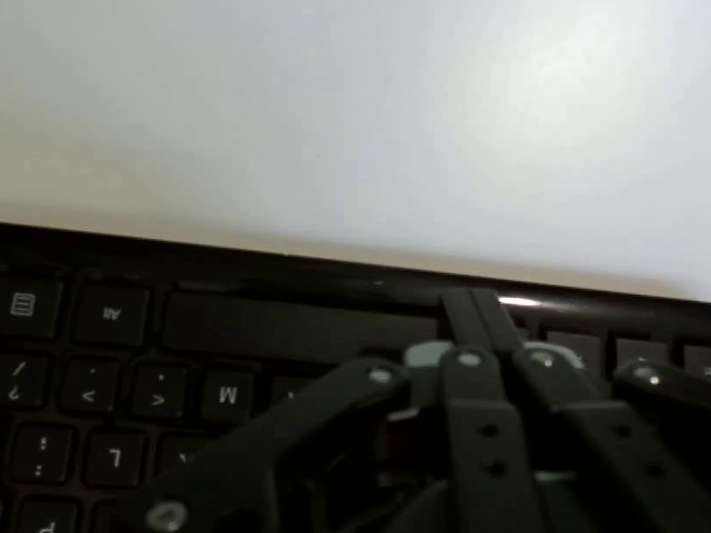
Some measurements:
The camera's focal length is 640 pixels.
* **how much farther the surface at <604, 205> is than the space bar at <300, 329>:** 40 mm
